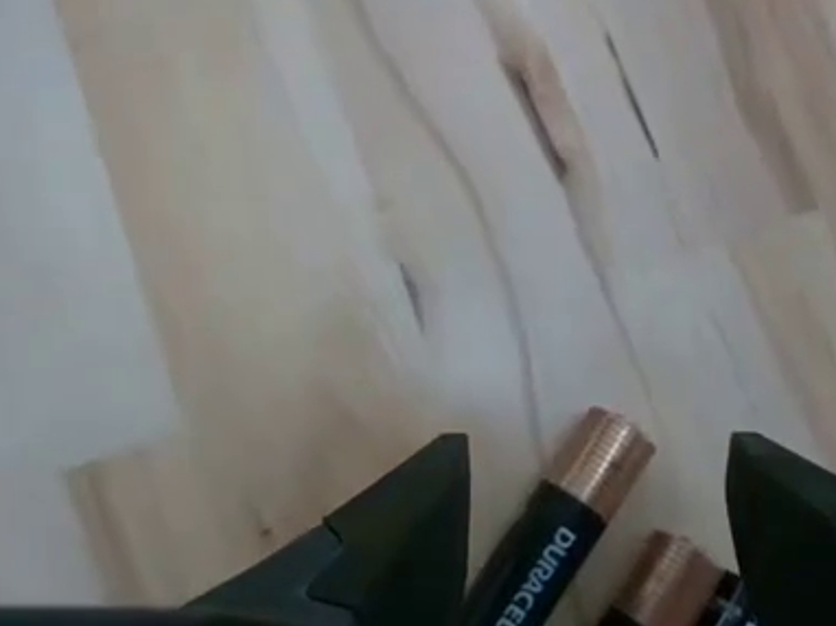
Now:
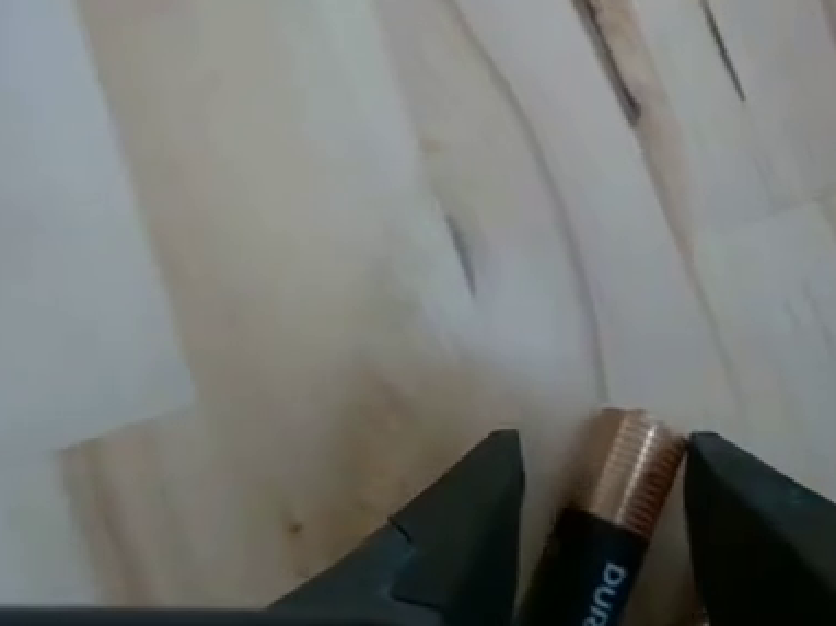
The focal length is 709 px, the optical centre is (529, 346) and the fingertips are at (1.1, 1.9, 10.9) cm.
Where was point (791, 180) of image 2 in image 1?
[699, 223]
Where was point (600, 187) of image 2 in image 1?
[532, 234]
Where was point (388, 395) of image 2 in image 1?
[346, 417]
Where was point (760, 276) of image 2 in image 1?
[673, 306]
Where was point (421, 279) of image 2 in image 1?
[376, 318]
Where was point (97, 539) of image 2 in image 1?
[99, 545]
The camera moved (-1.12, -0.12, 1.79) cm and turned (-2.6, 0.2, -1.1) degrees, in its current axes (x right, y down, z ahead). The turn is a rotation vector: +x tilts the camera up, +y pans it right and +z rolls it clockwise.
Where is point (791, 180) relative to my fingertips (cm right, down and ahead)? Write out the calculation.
Match in image 1: (699, 223)
Lens distortion: small
With the camera's turn undone = (699, 223) rotated by (2.6, -0.2, 1.1) degrees = (701, 193)
Parallax in x = 701 - 791 = -90 px
Pixels from centre = 701 - 529 = 172 px
Depth = (focal length × move right - pixels from centre × move ahead) / parallax = (709 × (-1.12) - 172 × 1.79) / (-90) = (-794.08 - 307.88) / (-90) = -1101.96 / (-90) = 12.2 cm
Right of the camera = (x - centre x) × depth / focal length = (791 - 529) × 12.2 / 709 = 4.5 cm
Down from the camera = (y - centre y) × depth / focal length = (180 - 346) × 12.2 / 709 = -2.9 cm
From the fingertips = (right, down, depth) - fingertips = (4.5, -2.9, 12.2) - (1.1, 1.9, 10.9) = (3.4, -4.8, 1.3) cm
Would the fingertips close on that exact spot? no
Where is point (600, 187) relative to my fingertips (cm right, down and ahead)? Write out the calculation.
Match in image 1: (532, 234)
Lens distortion: small
With the camera's turn undone = (532, 234) rotated by (2.6, -0.2, 1.1) degrees = (532, 201)
Parallax in x = 532 - 600 = -68 px
Pixels from centre = 532 - 529 = 3 px
Depth = (focal length × move right - pixels from centre × move ahead) / parallax = (709 × (-1.12) - 3 × 1.79) / (-68) = (-794.08 - 5.37) / (-68) = -799.45 / (-68) = 11.8 cm
Right of the camera = (x - centre x) × depth / focal length = (600 - 529) × 11.8 / 709 = 1.2 cm
Down from the camera = (y - centre y) × depth / focal length = (187 - 346) × 11.8 / 709 = -2.6 cm
From the fingertips = (right, down, depth) - fingertips = (1.2, -2.6, 11.8) - (1.1, 1.9, 10.9) = (0.1, -4.5, 0.9) cm
Would the fingertips close on that exact spot? no
